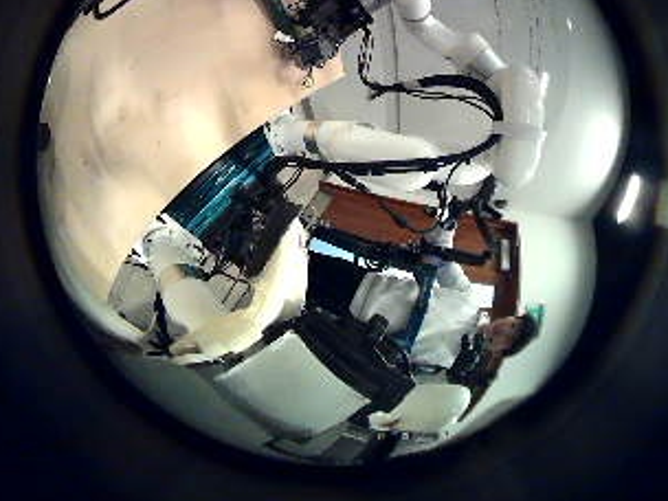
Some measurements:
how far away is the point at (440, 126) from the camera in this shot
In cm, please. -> ~75.8cm
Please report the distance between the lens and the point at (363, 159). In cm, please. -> ~28.6cm
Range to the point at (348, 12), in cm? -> ~8.6cm
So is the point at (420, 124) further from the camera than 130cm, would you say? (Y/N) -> N
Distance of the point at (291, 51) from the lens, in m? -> ~0.166m
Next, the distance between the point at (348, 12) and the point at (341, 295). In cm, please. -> ~93.7cm
